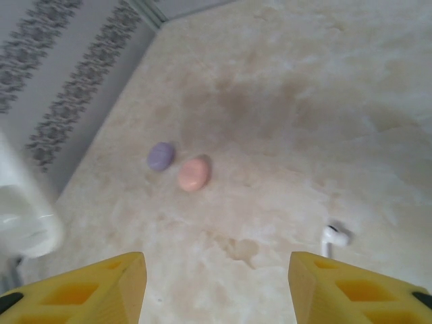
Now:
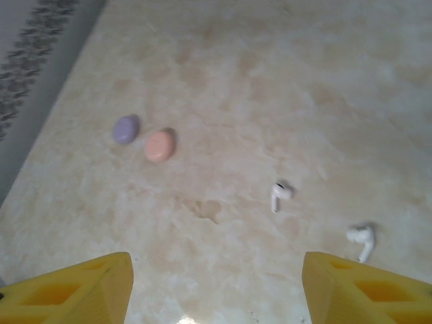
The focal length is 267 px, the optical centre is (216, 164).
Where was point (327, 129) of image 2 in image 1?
[395, 160]
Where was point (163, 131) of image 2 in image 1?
[198, 159]
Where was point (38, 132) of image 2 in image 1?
[83, 156]
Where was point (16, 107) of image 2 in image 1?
[66, 132]
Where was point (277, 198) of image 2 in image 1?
[329, 244]
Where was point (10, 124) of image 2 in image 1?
[59, 148]
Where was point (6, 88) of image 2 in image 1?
[59, 114]
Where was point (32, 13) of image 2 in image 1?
[89, 48]
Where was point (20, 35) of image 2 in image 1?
[77, 67]
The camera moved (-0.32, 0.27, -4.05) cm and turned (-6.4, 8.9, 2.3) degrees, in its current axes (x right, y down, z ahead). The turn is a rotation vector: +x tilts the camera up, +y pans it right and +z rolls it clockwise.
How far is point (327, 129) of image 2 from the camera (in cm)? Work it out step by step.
Match in image 1: (395, 160)
Lens distortion: small
Without the rotation = (395, 160) rotated by (6.4, -8.9, -2.3) degrees = (341, 126)
Shift in x = 341 - 327 = 14 px
Pixels from centre = 341 - 216 = 125 px
Depth = (focal length * move right - pixels from centre * move ahead) / shift = (267 * (-0.32) - 125 * (-4.05)) / 14 = (-85.44 - (-506.25)) / 14 = 420.81 / 14 = 30.1 cm
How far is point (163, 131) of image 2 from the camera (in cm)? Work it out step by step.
Match in image 1: (198, 159)
Lens distortion: small
Without the rotation = (198, 159) rotated by (6.4, -8.9, -2.3) degrees = (154, 130)
Shift in x = 154 - 163 = -9 px, too small to triangulate
Depth by eye ≈ 40.0 cm
